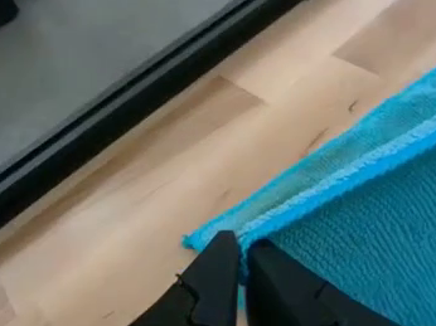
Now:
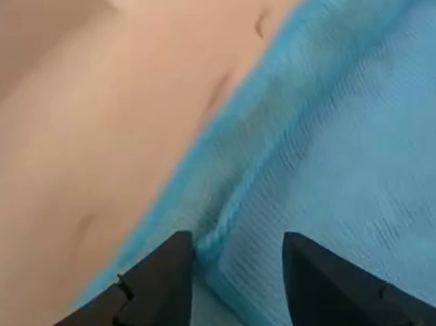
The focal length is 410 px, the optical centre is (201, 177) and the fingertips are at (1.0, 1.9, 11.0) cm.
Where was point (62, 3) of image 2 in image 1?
[237, 102]
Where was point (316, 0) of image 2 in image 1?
[397, 94]
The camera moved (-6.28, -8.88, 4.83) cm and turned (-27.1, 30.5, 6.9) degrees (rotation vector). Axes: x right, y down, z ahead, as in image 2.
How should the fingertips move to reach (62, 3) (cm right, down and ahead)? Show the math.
Same point in image 1: (237, 102)
Lens distortion: small
With the camera's turn undone = (237, 102) rotated by (27.1, -30.5, -6.9) degrees = (-51, -159)
Shift in y = -159 - 3 = -162 px
Pixels from centre = -159 - 177 = -336 px
Depth = (focal length * move down - pixels from centre * move ahead) / shift = (410 * (-8.88) - (-336) * 4.83) / (-162) = (-3640.8 - (-1622.88)) / (-162) = -2017.92 / (-162) = 12.5 cm
Right of the camera = (x - centre x) * depth / focal length = (62 - 201) * 12.5 / 410 = -4.2 cm
Down from the camera = (y - centre y) * depth / focal length = (3 - 177) * 12.5 / 410 = -5.3 cm
Offset = (right, down, depth) - fingertips = (-4.2, -5.3, 12.5) - (1.0, 1.9, 11.0) = (-5.2, -7.2, 1.5) cm
Between the fingers? no
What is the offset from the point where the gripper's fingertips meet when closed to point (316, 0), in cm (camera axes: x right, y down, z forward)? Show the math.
Same point in image 1: (397, 94)
Lens distortion: small
With the camera's turn undone = (397, 94) rotated by (27.1, -30.5, -6.9) degrees = (153, -144)
Shift in x = 153 - 316 = -163 px
Pixels from centre = 153 - 201 = -48 px
Depth = (focal length * move right - pixels from centre * move ahead) / shift = (410 * (-6.28) - (-48) * 4.83) / (-163) = (-2574.8 - (-231.84)) / (-163) = -2342.96 / (-163) = 14.4 cm
Right of the camera = (x - centre x) * depth / focal length = (316 - 201) * 14.4 / 410 = 4.0 cm
Down from the camera = (y - centre y) * depth / focal length = (0 - 177) * 14.4 / 410 = -6.2 cm
Offset = (right, down, depth) - fingertips = (4.0, -6.2, 14.4) - (1.0, 1.9, 11.0) = (3.0, -8.1, 3.4) cm
Between the fingers? no
